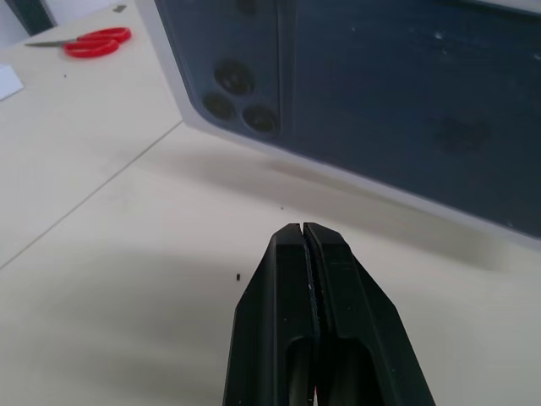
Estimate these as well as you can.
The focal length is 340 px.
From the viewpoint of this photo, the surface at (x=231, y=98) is 13.3 cm away.
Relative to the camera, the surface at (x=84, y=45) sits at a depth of 41.9 cm.
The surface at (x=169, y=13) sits 11.6 cm from the camera.
